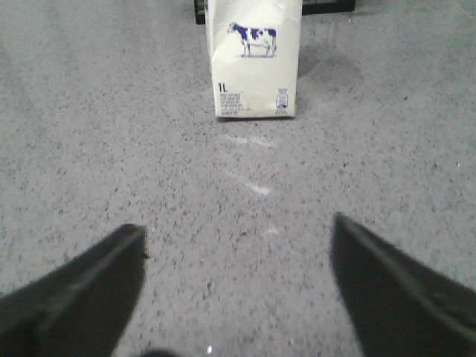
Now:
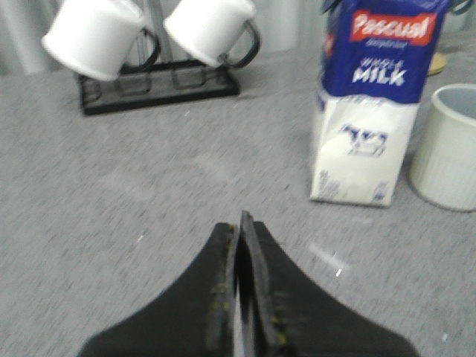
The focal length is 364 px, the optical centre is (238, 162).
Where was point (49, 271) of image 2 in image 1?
[174, 144]
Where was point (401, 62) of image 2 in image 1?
out of view
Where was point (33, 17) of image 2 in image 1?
out of view
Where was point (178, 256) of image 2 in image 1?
[292, 146]
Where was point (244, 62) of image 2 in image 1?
out of view
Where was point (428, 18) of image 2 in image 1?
out of view
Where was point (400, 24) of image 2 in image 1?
out of view
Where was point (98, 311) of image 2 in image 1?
[219, 178]
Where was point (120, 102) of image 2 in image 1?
hidden
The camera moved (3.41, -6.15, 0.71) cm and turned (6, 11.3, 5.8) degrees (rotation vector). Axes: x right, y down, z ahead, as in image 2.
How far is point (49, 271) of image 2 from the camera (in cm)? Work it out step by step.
Same point in image 1: (174, 144)
Lens distortion: small
Without the rotation = (174, 144) rotated by (-6, -11.3, -5.8) degrees = (97, 193)
Shift in y = 193 - 271 = -78 px
Pixels from centre = 193 - 162 = 31 px
Depth = (focal length · move down - pixels from centre · move ahead) / shift = (364 · (-6.15) - 31 · 0.71) / (-78) = (-2238.6 - 22.01) / (-78) = -2260.61 / (-78) = 29.0 cm
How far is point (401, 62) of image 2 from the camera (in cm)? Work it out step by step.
Same point in image 1: out of view, so can't triangulate
Depth ≈ 27.0 cm
